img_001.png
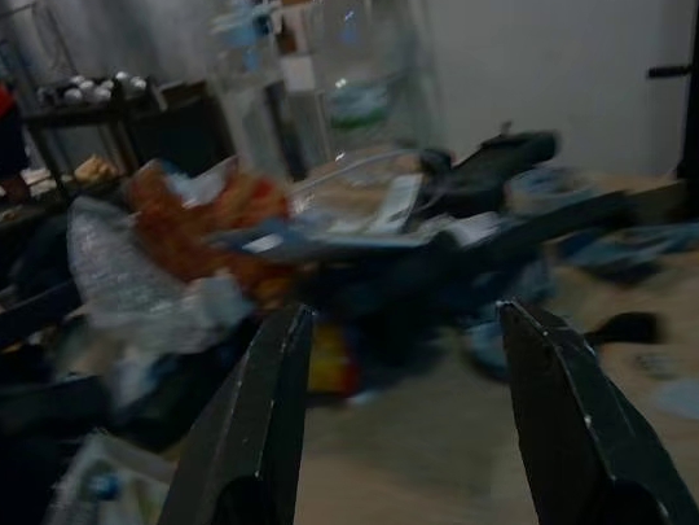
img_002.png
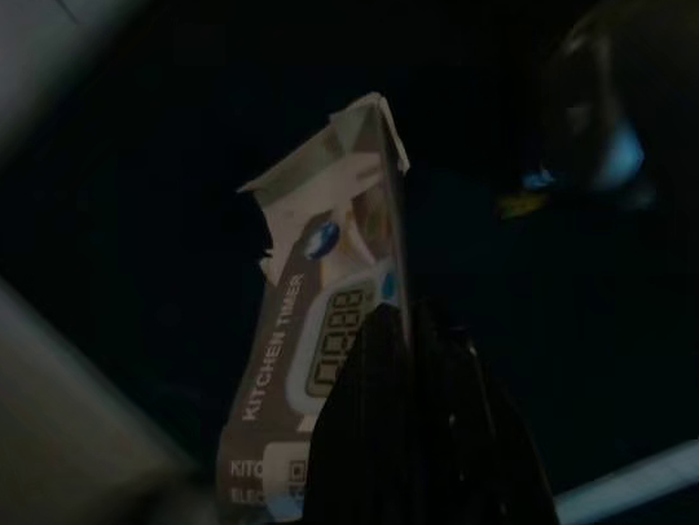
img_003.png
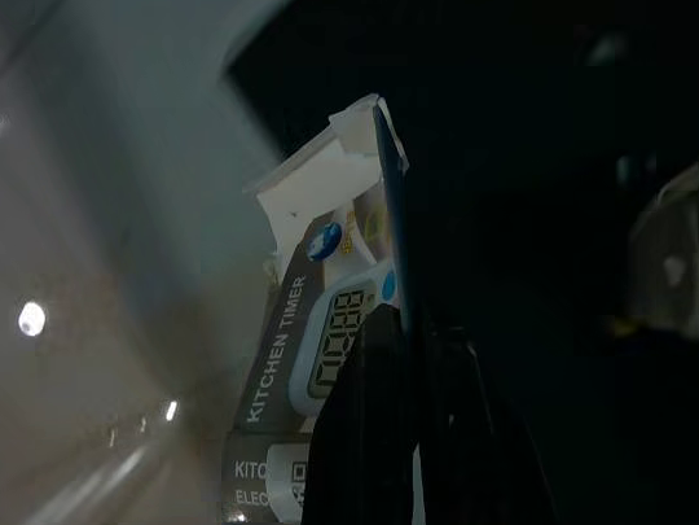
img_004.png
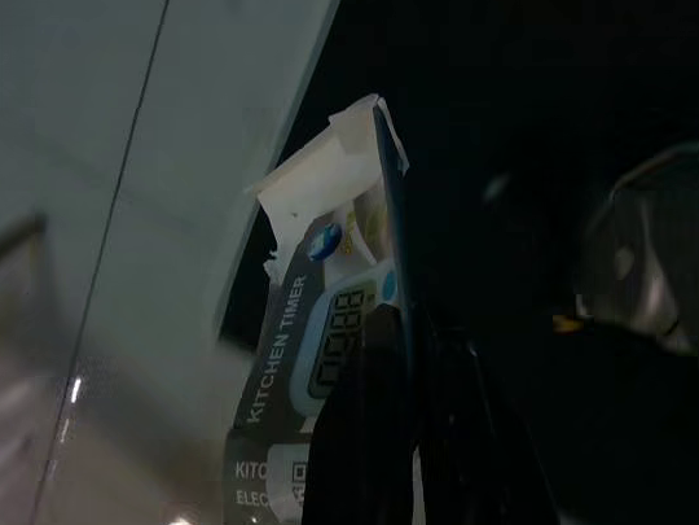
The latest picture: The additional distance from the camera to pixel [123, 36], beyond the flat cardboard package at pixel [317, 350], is 0.707 m.
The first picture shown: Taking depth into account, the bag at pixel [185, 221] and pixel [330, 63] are 0.338 m apart.
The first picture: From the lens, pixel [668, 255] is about 0.407 m away.
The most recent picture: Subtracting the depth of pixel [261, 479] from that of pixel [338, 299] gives 0.030 m.
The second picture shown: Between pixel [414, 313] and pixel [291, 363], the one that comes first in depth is pixel [414, 313].
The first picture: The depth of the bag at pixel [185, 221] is 0.394 m.
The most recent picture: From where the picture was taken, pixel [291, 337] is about 0.150 m away.
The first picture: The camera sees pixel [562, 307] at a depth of 0.380 m.
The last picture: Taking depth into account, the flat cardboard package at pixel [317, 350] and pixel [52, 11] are 0.978 m apart.
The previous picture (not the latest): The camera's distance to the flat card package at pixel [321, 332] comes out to 0.146 m.
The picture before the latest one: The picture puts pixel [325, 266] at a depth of 0.165 m.
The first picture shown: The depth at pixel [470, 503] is 0.257 m.
